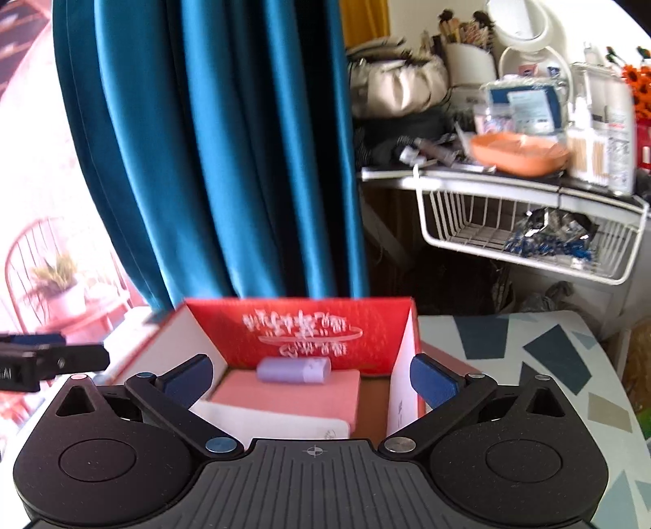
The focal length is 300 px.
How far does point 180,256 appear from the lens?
0.524 meters

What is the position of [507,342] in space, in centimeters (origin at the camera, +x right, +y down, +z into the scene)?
(30.8, 9.0, 40.2)

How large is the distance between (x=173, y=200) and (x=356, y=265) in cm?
33.0

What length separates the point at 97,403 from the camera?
61 mm

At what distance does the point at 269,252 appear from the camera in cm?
51.1

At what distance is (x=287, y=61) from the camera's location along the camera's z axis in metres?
0.349

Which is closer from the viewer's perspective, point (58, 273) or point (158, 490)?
point (158, 490)

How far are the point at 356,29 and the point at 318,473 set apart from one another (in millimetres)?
832

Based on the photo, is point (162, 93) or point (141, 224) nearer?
point (162, 93)

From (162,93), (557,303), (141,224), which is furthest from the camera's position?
(557,303)

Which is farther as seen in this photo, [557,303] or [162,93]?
[557,303]

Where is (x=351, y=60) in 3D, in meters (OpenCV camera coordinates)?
(0.070, -0.391, 0.420)

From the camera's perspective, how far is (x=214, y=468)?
49mm

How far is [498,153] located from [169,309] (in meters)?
0.713

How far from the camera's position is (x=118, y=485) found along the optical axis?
38 mm

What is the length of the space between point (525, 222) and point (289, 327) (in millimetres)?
413

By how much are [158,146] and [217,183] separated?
0.116 m

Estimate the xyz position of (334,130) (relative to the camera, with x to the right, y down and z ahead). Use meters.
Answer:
(0.035, -0.236, 0.422)

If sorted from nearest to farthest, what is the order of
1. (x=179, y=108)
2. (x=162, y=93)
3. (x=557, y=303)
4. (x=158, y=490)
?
(x=158, y=490), (x=162, y=93), (x=179, y=108), (x=557, y=303)

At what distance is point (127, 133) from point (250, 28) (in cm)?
25.1

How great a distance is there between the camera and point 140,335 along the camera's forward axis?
22.57 inches

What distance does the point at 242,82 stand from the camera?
0.378 metres

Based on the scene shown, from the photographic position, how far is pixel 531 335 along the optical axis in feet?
1.309
